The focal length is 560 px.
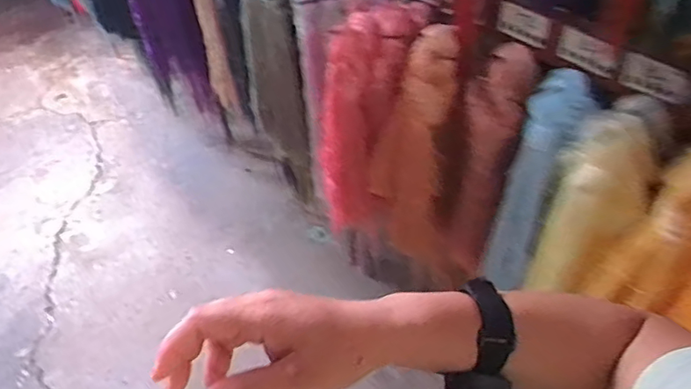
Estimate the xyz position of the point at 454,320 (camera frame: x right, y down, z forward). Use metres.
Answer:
(0.075, 0.087, 0.382)

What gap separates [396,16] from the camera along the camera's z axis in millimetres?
897

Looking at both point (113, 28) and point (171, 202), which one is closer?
point (113, 28)

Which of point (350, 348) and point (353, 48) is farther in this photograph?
point (353, 48)

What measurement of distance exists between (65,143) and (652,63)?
7.533ft

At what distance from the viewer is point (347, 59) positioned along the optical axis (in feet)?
2.971

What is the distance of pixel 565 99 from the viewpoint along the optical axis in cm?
76.6

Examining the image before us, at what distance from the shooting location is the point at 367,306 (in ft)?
1.231

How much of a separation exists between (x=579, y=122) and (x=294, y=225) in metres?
1.377

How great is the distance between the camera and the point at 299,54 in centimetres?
113.1

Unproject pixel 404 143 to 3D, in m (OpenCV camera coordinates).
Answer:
(0.107, -0.091, 0.999)

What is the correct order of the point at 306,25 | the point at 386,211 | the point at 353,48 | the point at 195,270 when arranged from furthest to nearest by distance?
1. the point at 195,270
2. the point at 386,211
3. the point at 306,25
4. the point at 353,48

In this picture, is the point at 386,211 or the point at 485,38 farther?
the point at 386,211

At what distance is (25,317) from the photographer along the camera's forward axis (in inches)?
70.21

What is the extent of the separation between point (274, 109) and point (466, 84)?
1.736ft

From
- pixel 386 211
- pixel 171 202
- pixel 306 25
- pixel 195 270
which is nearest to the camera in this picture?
pixel 306 25

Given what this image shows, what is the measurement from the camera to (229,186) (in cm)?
209.6

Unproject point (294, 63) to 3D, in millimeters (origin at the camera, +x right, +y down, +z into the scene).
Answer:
(-106, -273, 1161)

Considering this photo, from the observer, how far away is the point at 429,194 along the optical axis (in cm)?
106.6

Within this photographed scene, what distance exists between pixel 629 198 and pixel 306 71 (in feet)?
2.226

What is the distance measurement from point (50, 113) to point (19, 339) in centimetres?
117.4

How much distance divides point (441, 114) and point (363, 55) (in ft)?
0.530

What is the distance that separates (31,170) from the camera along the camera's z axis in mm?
2260
